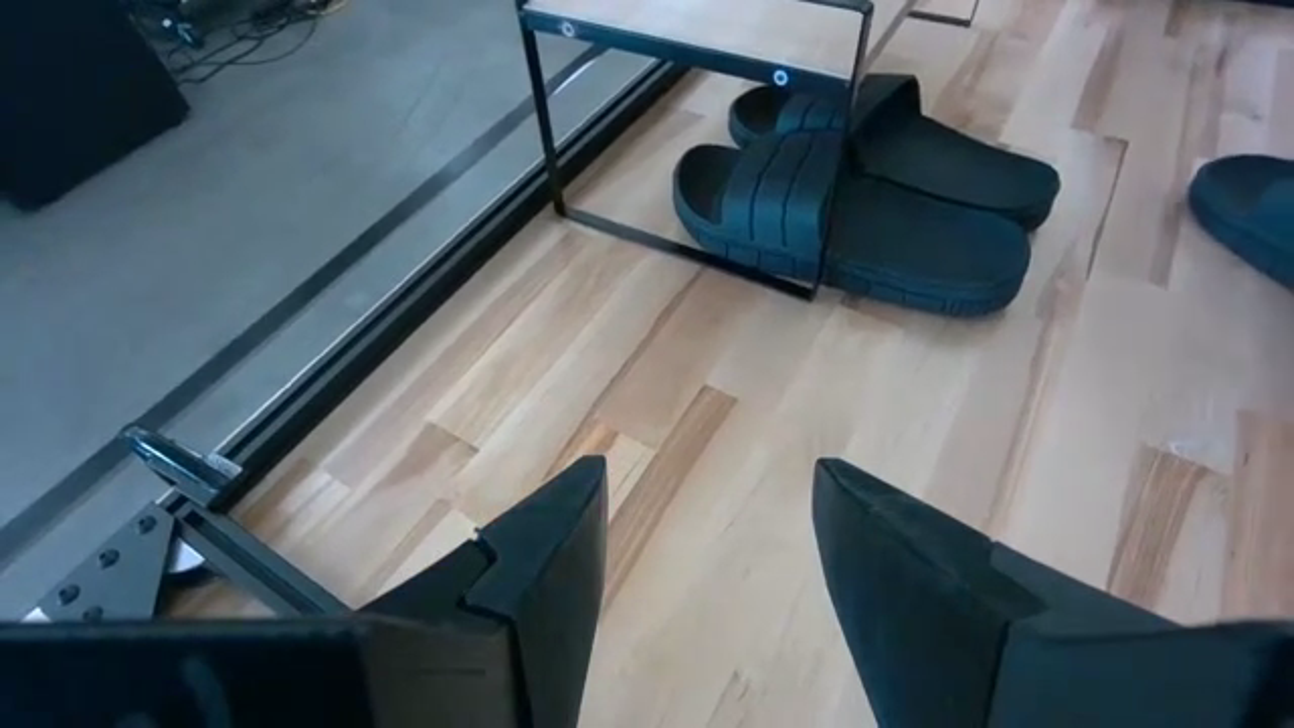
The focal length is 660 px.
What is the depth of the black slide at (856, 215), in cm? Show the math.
Actual span ≈ 23.0 cm
Endpoints: (675, 171), (1029, 258)
Span in pixels = sqrt((1029 - 675)^2 + (258 - 171)^2) = 365 px
Depth = focal length * actual span / span in pixels = 660 * 23.0 / 365 = 41.6 cm
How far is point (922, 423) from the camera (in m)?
0.358
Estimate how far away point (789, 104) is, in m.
0.471
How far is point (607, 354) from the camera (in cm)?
40.7
